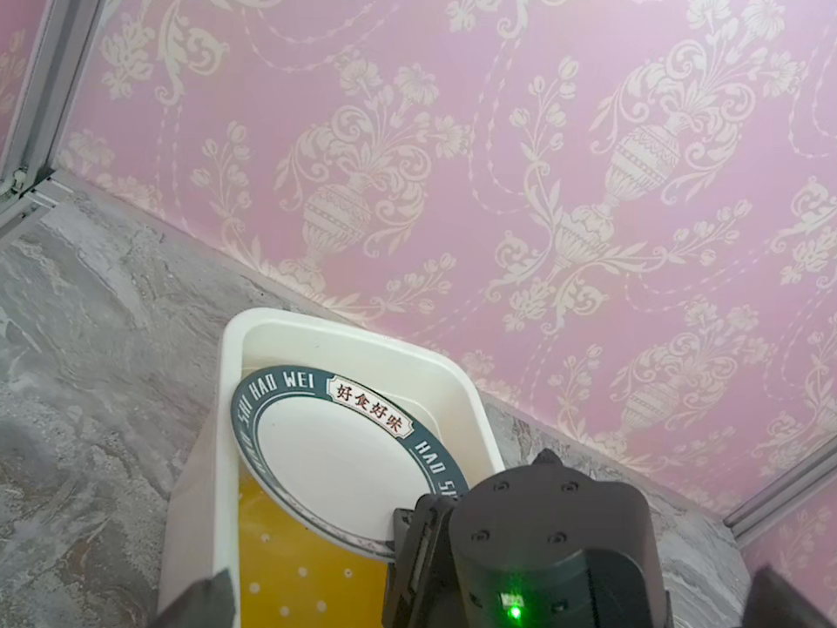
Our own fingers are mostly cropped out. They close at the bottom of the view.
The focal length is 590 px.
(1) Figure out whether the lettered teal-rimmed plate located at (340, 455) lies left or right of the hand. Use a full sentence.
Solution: For alignment with the lettered teal-rimmed plate, the direction of travel is left.
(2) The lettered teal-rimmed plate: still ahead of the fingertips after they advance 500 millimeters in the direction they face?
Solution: No.
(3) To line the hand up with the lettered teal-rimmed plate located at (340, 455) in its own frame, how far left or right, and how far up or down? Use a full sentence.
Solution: To center the lettered teal-rimmed plate located at (340, 455) on the tool axis, the gripper moves 97 millimeters left and 200 millimeters down.
